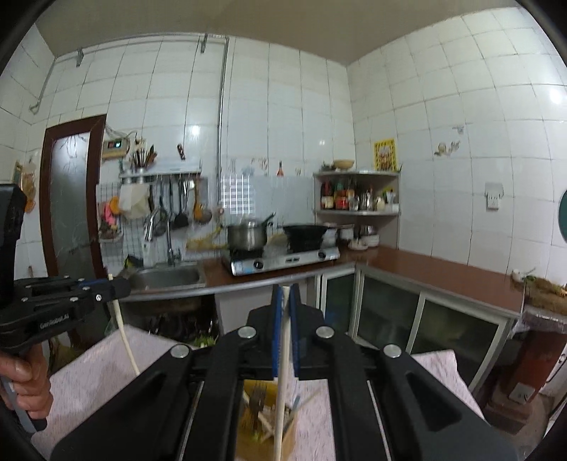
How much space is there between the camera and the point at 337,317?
4.748 feet

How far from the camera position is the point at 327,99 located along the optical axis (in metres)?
1.87

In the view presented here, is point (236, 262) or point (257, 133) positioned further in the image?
point (257, 133)

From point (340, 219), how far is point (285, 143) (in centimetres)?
84.3

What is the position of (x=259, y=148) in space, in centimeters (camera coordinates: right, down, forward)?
(-19.7, -67.7, 163.3)

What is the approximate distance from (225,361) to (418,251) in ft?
6.03

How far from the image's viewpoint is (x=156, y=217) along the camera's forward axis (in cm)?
130.5

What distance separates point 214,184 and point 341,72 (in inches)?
74.82

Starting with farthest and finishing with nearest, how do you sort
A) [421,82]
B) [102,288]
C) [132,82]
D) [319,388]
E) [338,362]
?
[421,82] → [132,82] → [319,388] → [102,288] → [338,362]

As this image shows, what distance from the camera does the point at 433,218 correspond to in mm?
1384

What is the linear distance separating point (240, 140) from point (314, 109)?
81.5 centimetres

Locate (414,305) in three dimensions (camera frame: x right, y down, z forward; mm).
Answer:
(727, 402, 1010)

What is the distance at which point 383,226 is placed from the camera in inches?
72.88

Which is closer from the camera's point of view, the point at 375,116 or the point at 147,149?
the point at 147,149

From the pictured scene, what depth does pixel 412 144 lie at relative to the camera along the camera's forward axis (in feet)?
4.79

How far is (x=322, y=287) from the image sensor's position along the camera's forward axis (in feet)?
4.32

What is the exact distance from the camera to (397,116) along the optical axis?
1.53 metres

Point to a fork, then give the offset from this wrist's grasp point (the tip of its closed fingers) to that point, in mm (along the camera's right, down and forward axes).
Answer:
[256,399], offset (-41, 205, 121)
